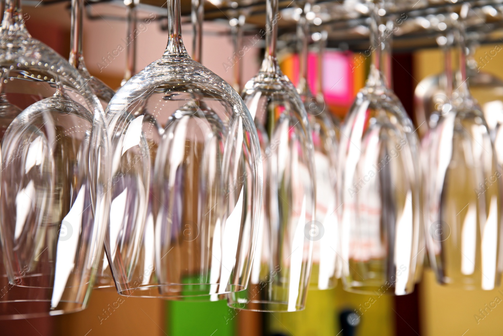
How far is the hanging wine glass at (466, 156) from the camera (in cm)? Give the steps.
Opposite edges: (459, 25), (475, 289)
Actual span ≈ 19.2 cm
Apparent span = √((475 − 459)² + (289 − 25)²) = 264 px
Focal length ≈ 1210 px
Depth = focal length × actual span / apparent span = 1210 × 19.2 / 264 = 88.0 cm
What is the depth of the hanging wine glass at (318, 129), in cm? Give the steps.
Opposite edges: (309, 3), (327, 288)
Actual span ≈ 20.7 cm
Apparent span = √((327 − 309)² + (288 − 3)²) = 286 px
Depth = focal length × actual span / apparent span = 1210 × 20.7 / 286 = 87.6 cm
